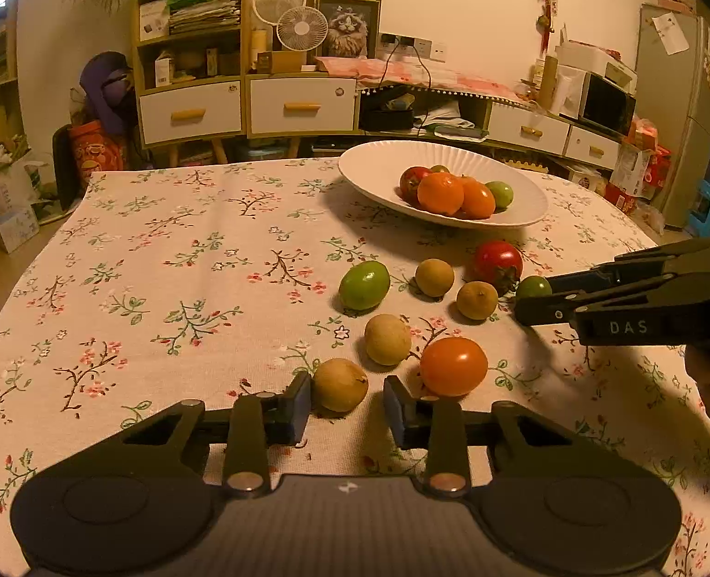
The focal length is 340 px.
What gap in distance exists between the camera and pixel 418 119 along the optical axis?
1.189 m

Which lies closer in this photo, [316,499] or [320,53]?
[316,499]

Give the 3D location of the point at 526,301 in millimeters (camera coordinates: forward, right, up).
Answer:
(202, 111, -7)

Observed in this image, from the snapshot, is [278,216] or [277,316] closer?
[277,316]

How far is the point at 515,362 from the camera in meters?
0.189

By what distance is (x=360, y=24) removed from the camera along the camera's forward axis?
3.592 ft

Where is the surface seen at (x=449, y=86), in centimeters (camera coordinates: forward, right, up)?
(109.9, 35.9, 76.4)

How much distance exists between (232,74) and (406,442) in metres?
1.294

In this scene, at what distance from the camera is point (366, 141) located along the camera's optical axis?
1.228 m

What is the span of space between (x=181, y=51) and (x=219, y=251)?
1.193 m

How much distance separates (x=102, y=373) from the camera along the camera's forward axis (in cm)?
15.3

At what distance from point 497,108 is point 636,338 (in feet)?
4.503

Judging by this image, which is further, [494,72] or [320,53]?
[494,72]

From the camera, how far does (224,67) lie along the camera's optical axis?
992mm

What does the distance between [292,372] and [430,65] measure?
1394 mm

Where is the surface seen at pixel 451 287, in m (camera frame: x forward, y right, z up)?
(0.227, 0.066, 0.001)

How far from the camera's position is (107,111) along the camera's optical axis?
883mm

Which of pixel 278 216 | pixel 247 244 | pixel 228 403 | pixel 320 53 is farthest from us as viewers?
pixel 320 53

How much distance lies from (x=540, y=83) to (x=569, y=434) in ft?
5.596

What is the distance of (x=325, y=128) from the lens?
1.128 m

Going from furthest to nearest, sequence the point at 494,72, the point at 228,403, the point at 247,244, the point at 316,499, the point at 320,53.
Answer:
the point at 494,72 > the point at 320,53 > the point at 247,244 > the point at 228,403 > the point at 316,499

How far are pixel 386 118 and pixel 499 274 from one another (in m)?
1.094

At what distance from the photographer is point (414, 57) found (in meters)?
1.192
